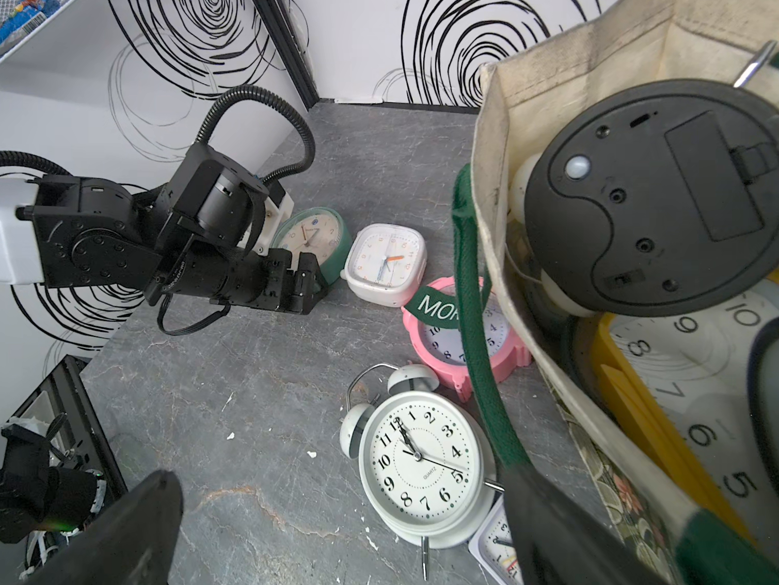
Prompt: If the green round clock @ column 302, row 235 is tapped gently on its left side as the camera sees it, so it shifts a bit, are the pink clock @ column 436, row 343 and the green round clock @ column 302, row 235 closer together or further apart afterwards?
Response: closer together

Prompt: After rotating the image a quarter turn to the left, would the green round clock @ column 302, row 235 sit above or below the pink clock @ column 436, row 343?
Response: below

